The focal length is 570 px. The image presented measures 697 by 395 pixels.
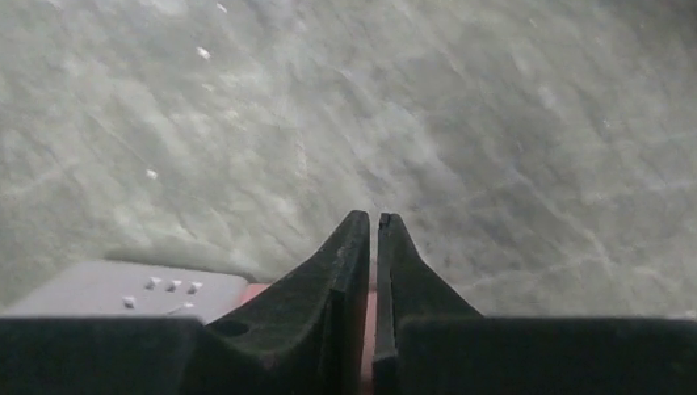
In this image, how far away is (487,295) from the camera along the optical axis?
18.8 cm

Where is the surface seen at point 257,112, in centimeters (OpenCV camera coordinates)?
(-2.9, -2.8, 18.6)

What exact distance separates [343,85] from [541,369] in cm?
15.6

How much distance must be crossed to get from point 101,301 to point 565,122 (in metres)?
0.157

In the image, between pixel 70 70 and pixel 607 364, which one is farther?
pixel 70 70

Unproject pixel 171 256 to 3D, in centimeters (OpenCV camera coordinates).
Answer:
(-6.0, 2.0, 20.2)

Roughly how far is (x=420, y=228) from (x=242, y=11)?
9.0cm

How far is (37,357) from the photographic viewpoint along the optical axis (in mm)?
34

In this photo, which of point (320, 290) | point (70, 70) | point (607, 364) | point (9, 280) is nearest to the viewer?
point (607, 364)

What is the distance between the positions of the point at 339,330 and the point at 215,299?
11.0 cm

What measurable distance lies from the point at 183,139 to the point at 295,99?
1.60 inches

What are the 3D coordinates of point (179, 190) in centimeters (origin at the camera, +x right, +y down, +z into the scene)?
(-5.6, -0.3, 19.6)

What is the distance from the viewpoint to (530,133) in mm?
174

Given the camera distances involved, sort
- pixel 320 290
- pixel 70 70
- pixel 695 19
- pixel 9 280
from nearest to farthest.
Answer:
pixel 320 290 < pixel 695 19 < pixel 70 70 < pixel 9 280

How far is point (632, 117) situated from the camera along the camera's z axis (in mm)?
169

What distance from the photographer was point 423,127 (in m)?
0.179

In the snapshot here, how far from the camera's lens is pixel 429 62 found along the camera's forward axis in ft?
0.571

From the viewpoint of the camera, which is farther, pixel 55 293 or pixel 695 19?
pixel 55 293

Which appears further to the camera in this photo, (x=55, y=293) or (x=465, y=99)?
(x=55, y=293)

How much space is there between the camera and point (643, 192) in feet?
0.567

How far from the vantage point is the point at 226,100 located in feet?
0.612

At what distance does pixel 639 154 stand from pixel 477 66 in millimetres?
58

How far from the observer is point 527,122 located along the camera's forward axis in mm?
174
